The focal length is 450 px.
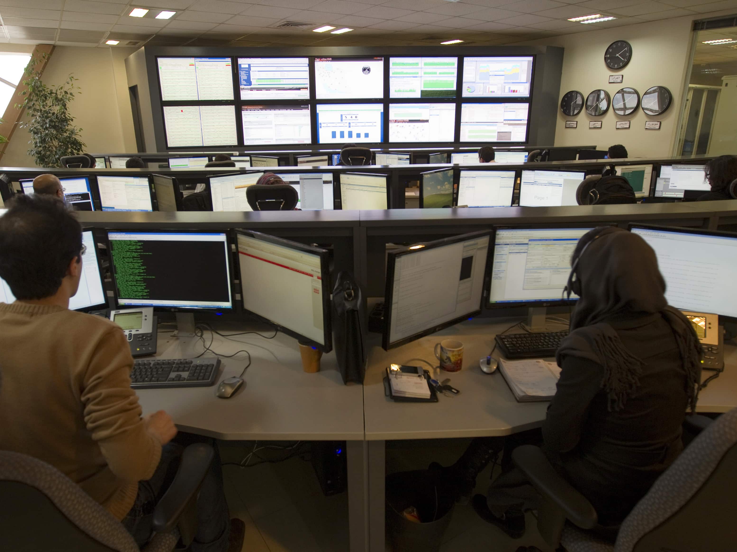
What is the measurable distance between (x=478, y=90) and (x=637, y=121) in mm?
2539

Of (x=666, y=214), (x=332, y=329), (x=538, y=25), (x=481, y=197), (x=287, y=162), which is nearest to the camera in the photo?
(x=332, y=329)

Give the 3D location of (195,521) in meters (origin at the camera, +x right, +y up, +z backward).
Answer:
(-0.46, -0.65, -1.19)

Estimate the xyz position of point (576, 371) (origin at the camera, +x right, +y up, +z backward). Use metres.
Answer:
(0.50, -0.23, -1.09)

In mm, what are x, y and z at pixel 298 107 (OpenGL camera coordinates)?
(-1185, 2857, -7642)

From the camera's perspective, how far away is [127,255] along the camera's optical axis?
1658 mm

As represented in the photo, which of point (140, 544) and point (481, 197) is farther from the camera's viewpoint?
point (481, 197)

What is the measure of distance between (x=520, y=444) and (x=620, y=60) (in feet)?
25.5

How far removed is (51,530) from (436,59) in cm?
811

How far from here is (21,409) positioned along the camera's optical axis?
89 cm

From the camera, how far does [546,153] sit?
6.10m

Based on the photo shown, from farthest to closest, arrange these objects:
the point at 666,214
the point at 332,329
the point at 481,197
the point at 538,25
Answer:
1. the point at 538,25
2. the point at 481,197
3. the point at 666,214
4. the point at 332,329

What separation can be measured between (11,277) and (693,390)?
1590mm

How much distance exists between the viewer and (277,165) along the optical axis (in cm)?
549

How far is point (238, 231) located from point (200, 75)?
271 inches

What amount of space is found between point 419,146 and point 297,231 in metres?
6.78

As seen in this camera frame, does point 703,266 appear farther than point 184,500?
Yes

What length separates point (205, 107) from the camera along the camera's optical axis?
7.46 m

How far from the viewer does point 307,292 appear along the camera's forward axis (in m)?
1.43

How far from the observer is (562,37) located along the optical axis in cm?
823

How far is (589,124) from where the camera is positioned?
7.99 metres

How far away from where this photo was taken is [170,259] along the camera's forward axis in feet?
5.39

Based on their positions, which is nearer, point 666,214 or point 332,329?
point 332,329
